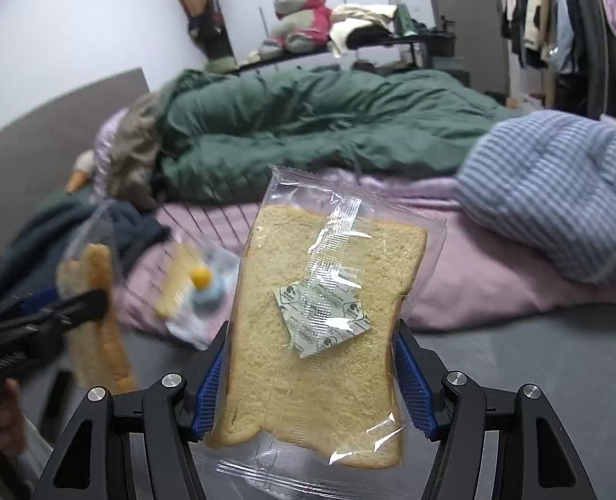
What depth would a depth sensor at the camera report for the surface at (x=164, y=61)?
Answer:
165.1 centimetres
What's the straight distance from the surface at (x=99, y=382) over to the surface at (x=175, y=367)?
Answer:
21.7 centimetres
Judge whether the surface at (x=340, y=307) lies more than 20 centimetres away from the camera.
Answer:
no
